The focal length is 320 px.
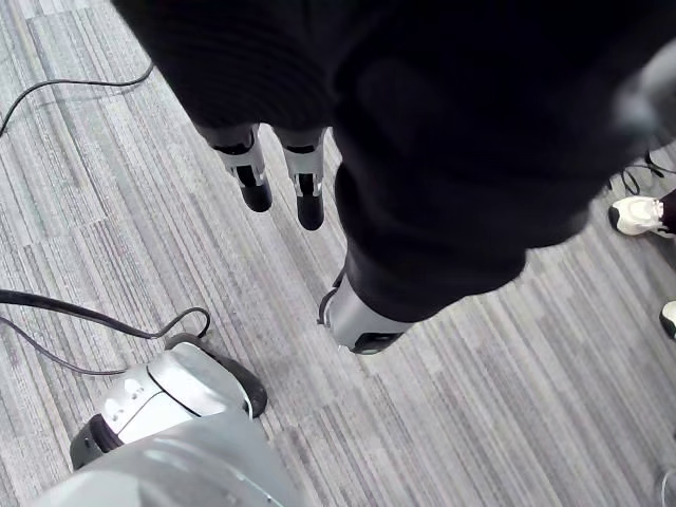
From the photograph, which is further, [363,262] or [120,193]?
[120,193]

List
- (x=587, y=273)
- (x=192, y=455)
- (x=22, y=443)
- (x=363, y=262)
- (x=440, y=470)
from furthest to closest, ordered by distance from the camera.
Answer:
(x=587, y=273), (x=440, y=470), (x=22, y=443), (x=192, y=455), (x=363, y=262)

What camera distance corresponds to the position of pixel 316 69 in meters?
0.066

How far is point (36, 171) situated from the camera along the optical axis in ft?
2.008

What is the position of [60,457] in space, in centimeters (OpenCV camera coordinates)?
(-47.6, 32.3, 52.4)

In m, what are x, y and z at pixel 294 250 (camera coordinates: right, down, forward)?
(-0.116, -0.028, 0.691)

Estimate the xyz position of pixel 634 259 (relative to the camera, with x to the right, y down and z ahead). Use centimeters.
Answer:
(81.1, -1.2, 90.5)

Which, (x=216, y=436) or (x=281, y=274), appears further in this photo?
(x=281, y=274)

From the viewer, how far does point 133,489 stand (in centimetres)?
20.1

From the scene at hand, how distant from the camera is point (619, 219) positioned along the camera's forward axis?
910 mm

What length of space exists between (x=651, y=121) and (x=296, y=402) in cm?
66.3

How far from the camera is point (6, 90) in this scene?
62.9 cm

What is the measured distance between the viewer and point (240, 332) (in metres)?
0.633

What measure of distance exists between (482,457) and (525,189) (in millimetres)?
798

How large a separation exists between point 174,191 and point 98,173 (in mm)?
143

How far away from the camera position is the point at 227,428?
317 millimetres

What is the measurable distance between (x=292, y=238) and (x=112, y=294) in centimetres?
35.1

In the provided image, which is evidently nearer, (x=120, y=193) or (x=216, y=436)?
(x=216, y=436)

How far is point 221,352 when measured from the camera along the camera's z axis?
61.7 cm

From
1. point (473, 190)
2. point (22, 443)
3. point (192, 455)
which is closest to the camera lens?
point (473, 190)

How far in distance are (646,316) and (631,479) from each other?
16.28 inches

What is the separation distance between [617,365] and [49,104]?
4.698ft

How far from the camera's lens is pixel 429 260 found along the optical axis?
0.311 ft
